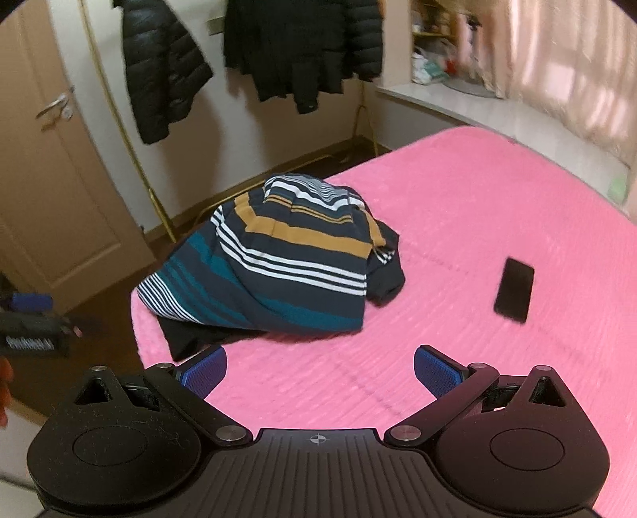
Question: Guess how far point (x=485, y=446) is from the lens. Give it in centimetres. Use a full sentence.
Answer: Looking through the camera, point (x=485, y=446) is about 5.2 centimetres away.

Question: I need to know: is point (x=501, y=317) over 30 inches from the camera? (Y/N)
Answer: N

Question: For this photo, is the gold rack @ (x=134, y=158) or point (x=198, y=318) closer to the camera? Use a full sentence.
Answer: Measured from the camera, the closer of the gold rack @ (x=134, y=158) and point (x=198, y=318) is point (x=198, y=318).

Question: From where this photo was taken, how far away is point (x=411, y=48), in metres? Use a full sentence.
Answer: In this image, the depth of point (x=411, y=48) is roughly 1.437 metres.

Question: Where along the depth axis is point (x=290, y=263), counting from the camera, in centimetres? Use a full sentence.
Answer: Relative to the camera, point (x=290, y=263) sits at a depth of 47.9 centimetres.

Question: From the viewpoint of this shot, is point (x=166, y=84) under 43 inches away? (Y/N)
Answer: Y

